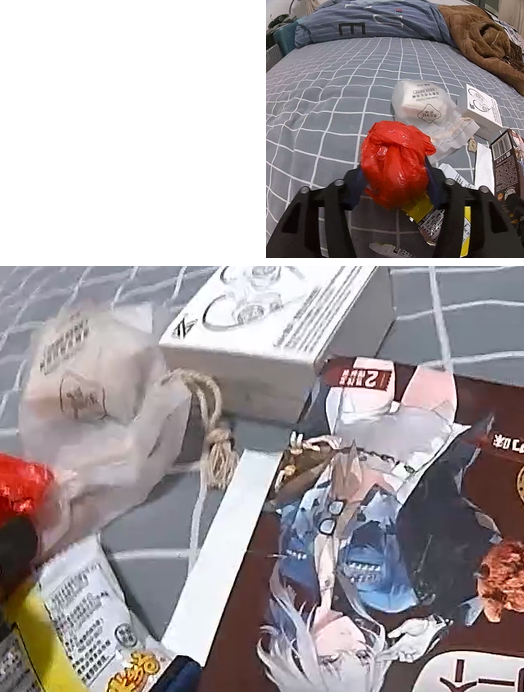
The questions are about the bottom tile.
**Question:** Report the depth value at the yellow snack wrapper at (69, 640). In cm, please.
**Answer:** about 15.3 centimetres

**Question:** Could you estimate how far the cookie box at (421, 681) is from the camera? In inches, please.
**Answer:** about 3.4 inches

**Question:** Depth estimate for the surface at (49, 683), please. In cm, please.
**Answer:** about 14.4 centimetres

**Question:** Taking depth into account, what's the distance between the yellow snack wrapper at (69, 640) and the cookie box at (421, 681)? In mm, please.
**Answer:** about 117 millimetres

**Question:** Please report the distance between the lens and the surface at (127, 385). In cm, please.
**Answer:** about 21.3 centimetres

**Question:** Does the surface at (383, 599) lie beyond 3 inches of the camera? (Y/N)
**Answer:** Y

